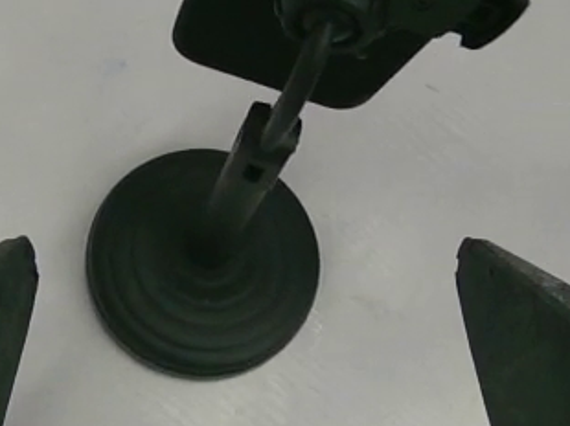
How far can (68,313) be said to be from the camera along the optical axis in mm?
337

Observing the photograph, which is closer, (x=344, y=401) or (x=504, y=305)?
(x=504, y=305)

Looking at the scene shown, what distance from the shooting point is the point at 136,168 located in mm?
355

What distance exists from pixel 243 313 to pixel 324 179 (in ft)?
0.28

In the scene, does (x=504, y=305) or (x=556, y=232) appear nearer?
(x=504, y=305)

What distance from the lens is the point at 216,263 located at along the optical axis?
0.34 m

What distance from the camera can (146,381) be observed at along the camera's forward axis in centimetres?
33.4

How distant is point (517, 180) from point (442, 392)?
12.3 centimetres

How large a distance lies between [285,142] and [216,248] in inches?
5.13

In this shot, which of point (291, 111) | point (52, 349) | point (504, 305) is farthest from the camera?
point (52, 349)

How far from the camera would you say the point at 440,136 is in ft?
1.31

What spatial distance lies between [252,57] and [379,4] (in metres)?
0.07

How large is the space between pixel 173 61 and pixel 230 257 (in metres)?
0.12

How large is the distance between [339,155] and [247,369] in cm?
12.2

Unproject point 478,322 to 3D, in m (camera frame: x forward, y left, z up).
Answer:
(0.139, -0.036, -0.020)

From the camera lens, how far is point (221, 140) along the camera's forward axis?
376 millimetres

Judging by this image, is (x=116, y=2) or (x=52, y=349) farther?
(x=116, y=2)

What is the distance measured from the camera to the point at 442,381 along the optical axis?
0.36 m

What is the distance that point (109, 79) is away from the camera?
0.38 meters

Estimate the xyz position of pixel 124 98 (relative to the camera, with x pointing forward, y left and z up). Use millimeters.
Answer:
(375, 85, 61)

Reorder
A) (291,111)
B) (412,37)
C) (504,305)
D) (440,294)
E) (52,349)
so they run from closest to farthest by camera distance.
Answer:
(504,305), (291,111), (412,37), (52,349), (440,294)

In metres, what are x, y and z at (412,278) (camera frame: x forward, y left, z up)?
(0.371, -0.064, -0.033)

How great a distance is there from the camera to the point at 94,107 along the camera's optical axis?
1.215 feet
